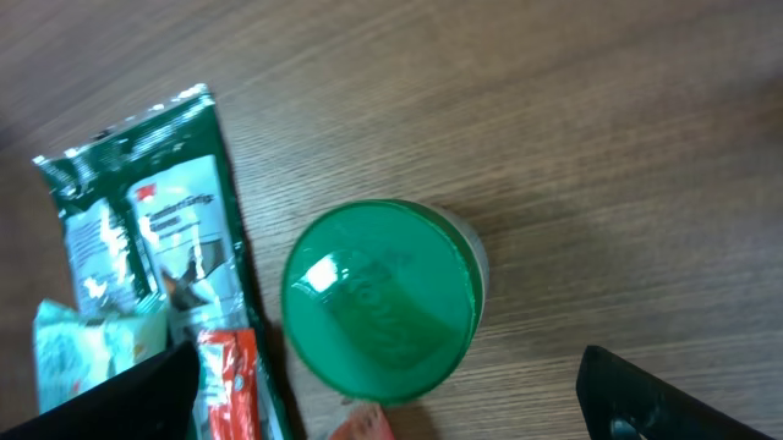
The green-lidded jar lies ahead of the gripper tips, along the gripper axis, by 3.2 cm.
